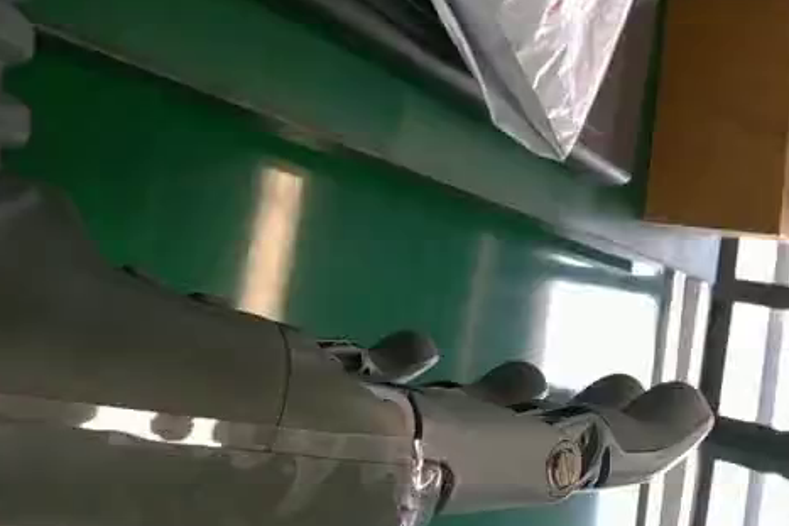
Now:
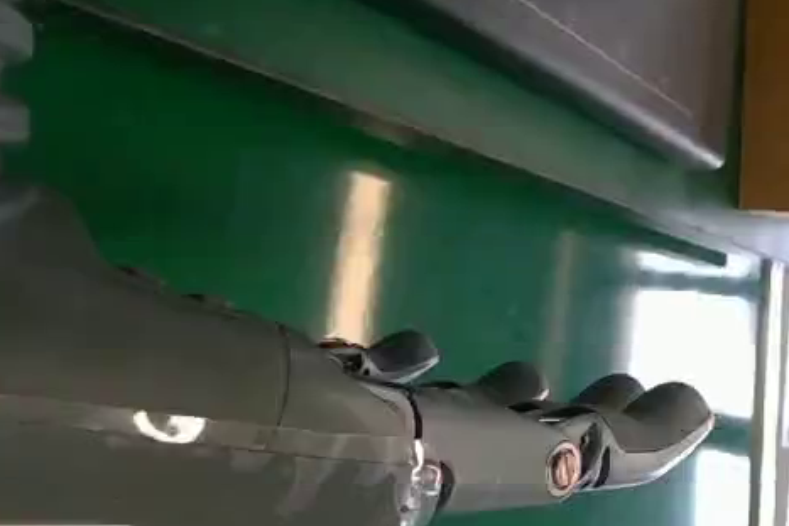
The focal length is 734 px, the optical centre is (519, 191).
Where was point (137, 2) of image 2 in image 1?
[57, 10]
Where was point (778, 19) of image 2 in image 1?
[693, 42]
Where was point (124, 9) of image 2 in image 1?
[43, 16]
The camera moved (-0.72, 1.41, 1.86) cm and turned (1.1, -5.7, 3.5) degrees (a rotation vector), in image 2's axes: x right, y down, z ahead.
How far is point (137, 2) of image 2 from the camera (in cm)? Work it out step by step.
In image 1: (57, 10)
Lens distortion: small
Corrected for the turn = (57, 10) rotated by (-1.1, 5.7, -3.5) degrees = (146, 59)
Parallax in y = 59 − 2 = 57 px
Pixels from centre = 59 − 191 = -132 px
Depth = (focal length × move down − pixels from centre × move ahead) / parallax = (734 × 1.41 − (-132) × 1.86) / 57 = (1034.94 − (-245.52)) / 57 = 1280.46 / 57 = 22.5 cm
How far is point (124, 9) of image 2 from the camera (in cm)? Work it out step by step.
In image 1: (43, 16)
Lens distortion: small
Corrected for the turn = (43, 16) rotated by (-1.1, 5.7, -3.5) degrees = (134, 66)
Parallax in y = 66 − 9 = 57 px
Pixels from centre = 66 − 191 = -125 px
Depth = (focal length × move down − pixels from centre × move ahead) / parallax = (734 × 1.41 − (-125) × 1.86) / 57 = (1034.94 − (-232.5)) / 57 = 1267.44 / 57 = 22.2 cm
